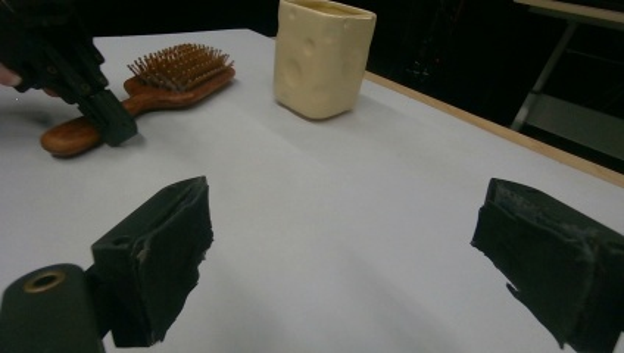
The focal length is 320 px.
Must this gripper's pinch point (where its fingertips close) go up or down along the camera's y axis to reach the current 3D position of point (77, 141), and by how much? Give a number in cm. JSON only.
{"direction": "up", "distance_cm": 3.3}

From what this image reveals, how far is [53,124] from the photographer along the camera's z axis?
283 mm

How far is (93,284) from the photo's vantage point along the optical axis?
0.206 ft

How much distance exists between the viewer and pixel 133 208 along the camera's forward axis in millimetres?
214

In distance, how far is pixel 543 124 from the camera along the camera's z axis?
4.837 feet

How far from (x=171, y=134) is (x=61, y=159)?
0.086 meters

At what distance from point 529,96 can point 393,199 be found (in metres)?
1.566

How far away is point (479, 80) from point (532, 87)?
0.235m

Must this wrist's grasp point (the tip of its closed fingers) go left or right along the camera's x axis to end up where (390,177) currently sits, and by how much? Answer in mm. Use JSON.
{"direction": "right", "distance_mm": 62}

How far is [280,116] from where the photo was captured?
1.169ft

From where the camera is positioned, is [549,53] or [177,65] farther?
[549,53]

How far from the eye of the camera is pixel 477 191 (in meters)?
0.287

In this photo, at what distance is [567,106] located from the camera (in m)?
1.391

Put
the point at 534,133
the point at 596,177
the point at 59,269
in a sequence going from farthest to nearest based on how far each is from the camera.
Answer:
the point at 534,133 → the point at 596,177 → the point at 59,269

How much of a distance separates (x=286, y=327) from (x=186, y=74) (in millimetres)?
287

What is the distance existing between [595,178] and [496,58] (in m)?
1.264

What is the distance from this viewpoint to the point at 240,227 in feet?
0.703

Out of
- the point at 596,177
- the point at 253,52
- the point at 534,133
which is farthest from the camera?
the point at 534,133

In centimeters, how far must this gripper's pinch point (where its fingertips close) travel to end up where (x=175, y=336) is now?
10.8

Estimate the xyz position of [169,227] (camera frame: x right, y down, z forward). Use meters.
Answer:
(-0.031, 0.011, 0.070)

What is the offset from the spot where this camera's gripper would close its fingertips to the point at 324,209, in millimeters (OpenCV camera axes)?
(1, 19, 128)

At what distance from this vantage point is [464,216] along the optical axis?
0.839ft

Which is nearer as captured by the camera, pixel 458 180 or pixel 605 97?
pixel 458 180

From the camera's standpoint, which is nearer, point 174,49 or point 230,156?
point 230,156

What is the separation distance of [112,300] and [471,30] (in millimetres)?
1633

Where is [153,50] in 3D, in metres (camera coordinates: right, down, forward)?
(-0.235, -0.187, 0.475)

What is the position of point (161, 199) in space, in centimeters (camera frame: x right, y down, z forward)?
(-3.7, 0.6, 7.8)
